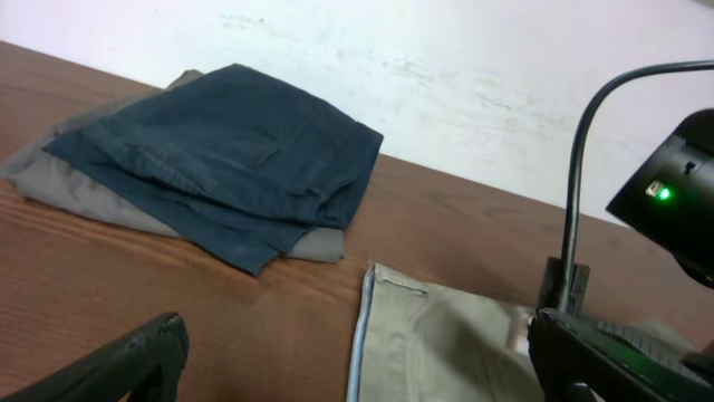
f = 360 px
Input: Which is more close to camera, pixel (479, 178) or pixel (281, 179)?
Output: That's pixel (281, 179).
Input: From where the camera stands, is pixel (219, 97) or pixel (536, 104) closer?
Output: Closer: pixel (219, 97)
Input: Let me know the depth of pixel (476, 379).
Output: 0.297 m, roughly.
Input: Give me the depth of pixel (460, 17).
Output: Maybe 0.509 m.
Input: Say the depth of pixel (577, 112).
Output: It's roughly 0.577 m from the lens.
